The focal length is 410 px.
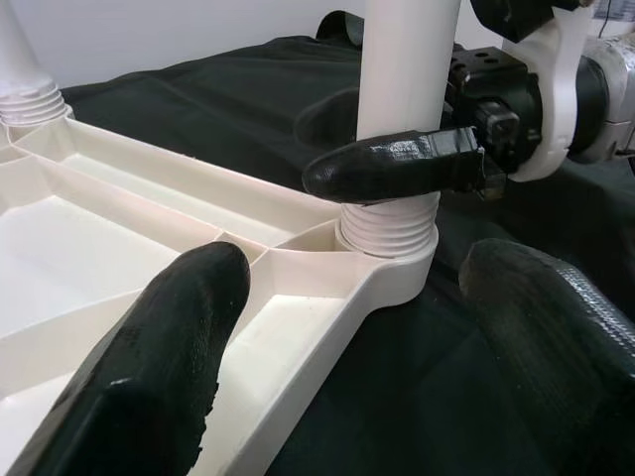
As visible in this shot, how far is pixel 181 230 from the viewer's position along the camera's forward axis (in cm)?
25.1

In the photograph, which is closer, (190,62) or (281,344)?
(281,344)

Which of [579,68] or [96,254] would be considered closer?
[579,68]

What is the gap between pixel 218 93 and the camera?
448 millimetres

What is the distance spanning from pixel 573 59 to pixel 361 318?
0.489ft

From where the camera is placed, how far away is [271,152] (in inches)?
13.67

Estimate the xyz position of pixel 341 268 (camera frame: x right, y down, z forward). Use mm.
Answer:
(10, 15, 207)

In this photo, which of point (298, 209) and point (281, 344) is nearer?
point (281, 344)

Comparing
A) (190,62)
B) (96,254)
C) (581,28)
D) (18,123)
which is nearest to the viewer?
(581,28)

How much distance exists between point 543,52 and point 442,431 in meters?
0.166

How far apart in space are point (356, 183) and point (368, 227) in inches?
1.55

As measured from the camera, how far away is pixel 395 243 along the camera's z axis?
208mm

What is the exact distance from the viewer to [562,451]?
0.065 m

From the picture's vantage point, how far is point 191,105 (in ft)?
1.396

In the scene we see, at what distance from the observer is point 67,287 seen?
0.226 m

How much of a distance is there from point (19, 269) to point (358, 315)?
0.681 feet

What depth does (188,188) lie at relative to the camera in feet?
0.961

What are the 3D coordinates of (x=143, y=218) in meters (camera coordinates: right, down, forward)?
(-0.119, -0.014, 0.267)

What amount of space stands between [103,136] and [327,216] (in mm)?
209

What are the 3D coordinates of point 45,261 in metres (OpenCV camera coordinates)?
(-0.172, 0.013, 0.246)

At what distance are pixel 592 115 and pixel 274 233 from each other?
184 millimetres

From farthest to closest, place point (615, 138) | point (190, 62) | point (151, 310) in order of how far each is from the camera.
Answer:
point (190, 62) > point (615, 138) > point (151, 310)

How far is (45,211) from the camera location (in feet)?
0.955
